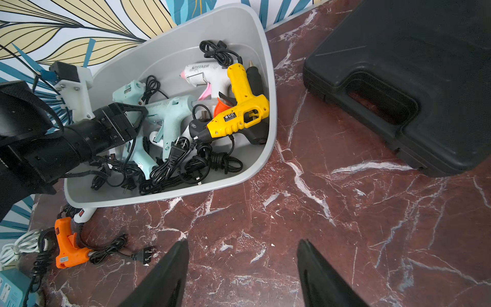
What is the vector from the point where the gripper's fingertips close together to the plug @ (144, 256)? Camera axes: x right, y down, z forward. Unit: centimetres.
(-19.3, 14.4, 24.6)

